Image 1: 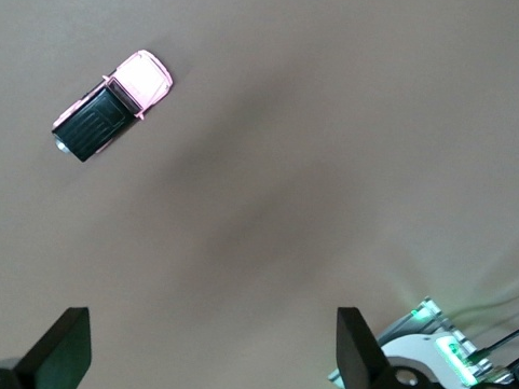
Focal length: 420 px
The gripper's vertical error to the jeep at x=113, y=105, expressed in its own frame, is 3.6 inches up.
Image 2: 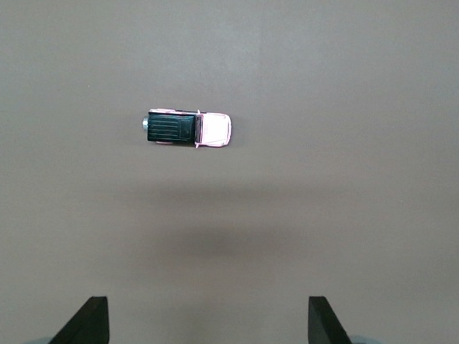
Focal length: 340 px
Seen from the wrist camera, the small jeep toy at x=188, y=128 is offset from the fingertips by 2.1 inches to the left.
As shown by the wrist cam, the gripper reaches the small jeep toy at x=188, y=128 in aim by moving up.
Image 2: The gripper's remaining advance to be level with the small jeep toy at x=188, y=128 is 13.6 inches.
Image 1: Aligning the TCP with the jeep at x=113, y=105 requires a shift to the left.
